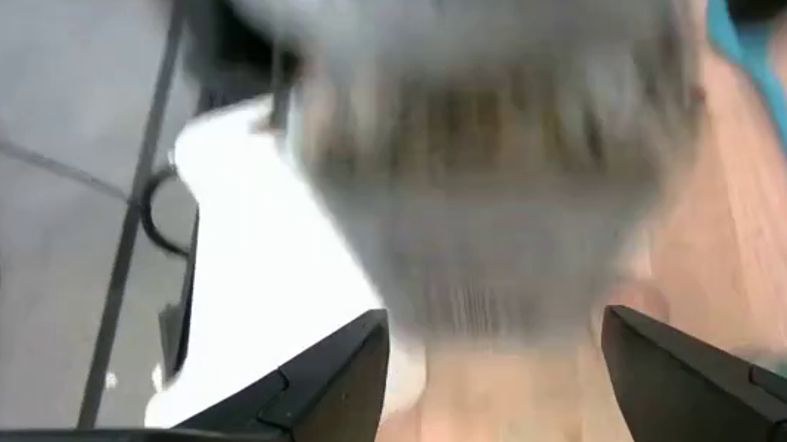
If I want the jaws centered on the teal spoon near column 744, row 47 vertically in the wrist view, how far up or down do I go?
a: up 0.067 meters b: down 0.067 meters
a
Which way should the end effector shift to line up with the teal spoon near column 744, row 47, left or right?
a: right b: left
a
How far in front of the tool tip does the teal spoon near column 744, row 47 sit along the gripper's pointing direction, ignoring sideways offset?
a: 0.120 meters b: 0.228 meters c: 0.033 meters d: 0.063 meters
b
